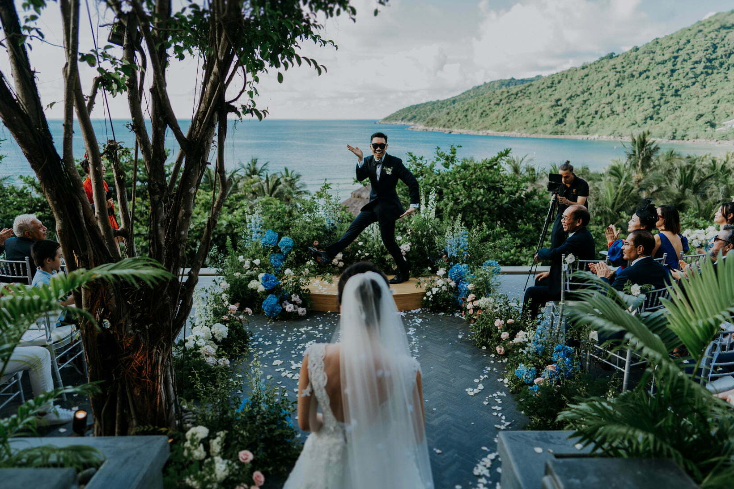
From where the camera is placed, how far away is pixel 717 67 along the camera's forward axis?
3949cm

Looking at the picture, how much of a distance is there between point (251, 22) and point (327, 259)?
379cm

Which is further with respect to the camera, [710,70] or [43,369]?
[710,70]

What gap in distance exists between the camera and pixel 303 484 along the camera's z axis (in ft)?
7.37

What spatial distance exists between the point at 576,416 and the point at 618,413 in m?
0.18

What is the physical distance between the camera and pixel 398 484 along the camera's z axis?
86.6 inches

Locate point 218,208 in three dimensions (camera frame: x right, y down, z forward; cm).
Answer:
(-90, -22, 289)

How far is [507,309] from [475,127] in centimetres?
5377

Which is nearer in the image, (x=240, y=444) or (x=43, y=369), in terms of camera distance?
(x=240, y=444)

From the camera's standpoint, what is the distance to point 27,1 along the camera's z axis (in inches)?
81.7

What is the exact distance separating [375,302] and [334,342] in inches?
14.5

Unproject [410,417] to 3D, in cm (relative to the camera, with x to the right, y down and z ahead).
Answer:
(21, 82, 221)

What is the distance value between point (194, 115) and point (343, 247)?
11.5 ft

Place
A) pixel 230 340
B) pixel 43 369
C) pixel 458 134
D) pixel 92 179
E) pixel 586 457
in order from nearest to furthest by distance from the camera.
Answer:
pixel 586 457 → pixel 92 179 → pixel 43 369 → pixel 230 340 → pixel 458 134

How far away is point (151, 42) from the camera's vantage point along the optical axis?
228 centimetres

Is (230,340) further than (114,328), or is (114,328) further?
(230,340)

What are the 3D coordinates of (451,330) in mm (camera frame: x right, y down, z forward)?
(913, 930, 5067)

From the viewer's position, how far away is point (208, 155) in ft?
8.89

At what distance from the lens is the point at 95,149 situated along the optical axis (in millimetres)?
2493

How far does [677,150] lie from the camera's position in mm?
36397

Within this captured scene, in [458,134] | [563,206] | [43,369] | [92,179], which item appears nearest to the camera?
[92,179]

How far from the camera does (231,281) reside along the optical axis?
5.45 metres

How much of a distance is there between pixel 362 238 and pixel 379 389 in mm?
4549
